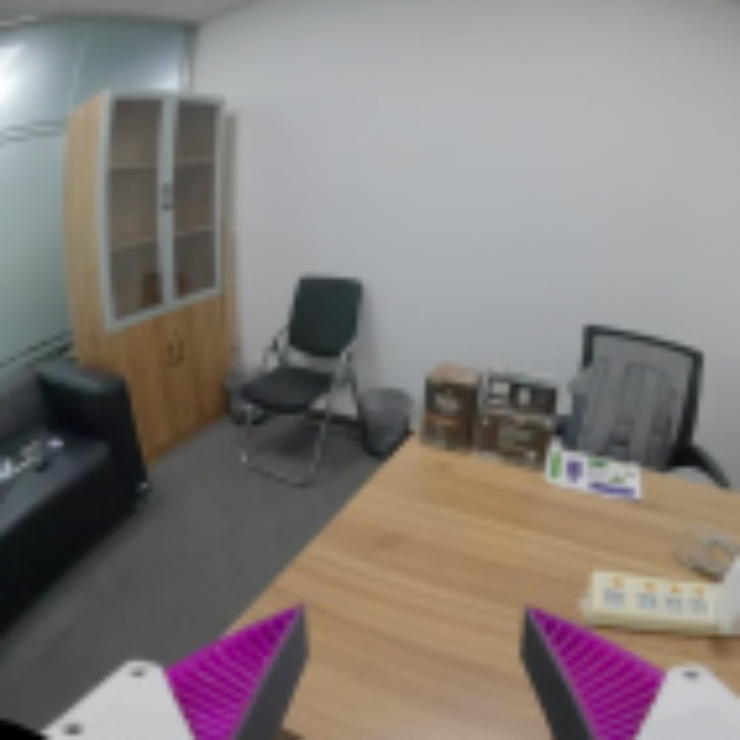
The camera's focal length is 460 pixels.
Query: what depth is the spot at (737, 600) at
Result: The spot at (737, 600) sits about 14.5 inches away.
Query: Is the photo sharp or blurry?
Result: Somewhat blurry
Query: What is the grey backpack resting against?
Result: The mesh-backed chair
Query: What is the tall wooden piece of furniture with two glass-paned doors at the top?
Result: A cabinet
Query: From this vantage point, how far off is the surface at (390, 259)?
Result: 81.4 inches, roughly.
